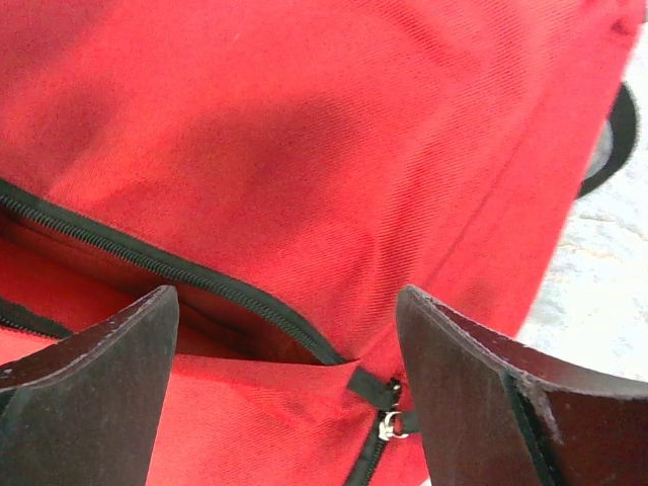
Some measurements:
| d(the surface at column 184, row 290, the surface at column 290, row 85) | 93 mm. |
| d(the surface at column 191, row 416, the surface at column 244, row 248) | 86 mm. |
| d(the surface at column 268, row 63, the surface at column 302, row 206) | 55 mm. |
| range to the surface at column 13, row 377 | 70 mm. |
